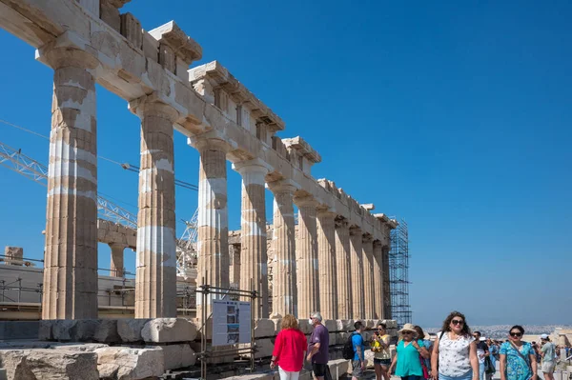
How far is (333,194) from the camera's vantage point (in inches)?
1164

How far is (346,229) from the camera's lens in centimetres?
3166

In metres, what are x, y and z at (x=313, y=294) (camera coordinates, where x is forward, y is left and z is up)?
(25.91, -1.17, -4.53)

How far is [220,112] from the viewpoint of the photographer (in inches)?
743

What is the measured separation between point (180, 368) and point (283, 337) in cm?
389

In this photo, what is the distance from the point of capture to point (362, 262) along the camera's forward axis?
1362 inches

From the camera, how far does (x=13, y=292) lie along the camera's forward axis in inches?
790

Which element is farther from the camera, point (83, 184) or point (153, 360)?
point (83, 184)

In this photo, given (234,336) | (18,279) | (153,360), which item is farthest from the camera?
(18,279)

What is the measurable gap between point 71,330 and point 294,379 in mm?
4745

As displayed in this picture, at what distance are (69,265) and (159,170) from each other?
397 centimetres

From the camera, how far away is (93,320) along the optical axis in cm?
1227

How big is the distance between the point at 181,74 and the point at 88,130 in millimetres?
4408

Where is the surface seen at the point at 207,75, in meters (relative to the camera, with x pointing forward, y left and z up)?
(18.31, 2.40, 3.49)

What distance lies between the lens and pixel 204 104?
17969 mm

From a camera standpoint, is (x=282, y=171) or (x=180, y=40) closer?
(x=180, y=40)

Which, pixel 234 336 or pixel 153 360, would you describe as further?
pixel 234 336

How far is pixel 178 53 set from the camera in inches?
665

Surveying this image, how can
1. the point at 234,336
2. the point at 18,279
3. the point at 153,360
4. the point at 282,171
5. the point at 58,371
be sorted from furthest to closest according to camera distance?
the point at 282,171 → the point at 18,279 → the point at 234,336 → the point at 153,360 → the point at 58,371

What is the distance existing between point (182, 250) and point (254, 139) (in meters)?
20.6

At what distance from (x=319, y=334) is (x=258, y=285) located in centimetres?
894

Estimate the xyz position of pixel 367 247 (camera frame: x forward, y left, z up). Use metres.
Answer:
(36.53, -4.96, -3.48)

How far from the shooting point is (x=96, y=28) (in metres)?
13.8
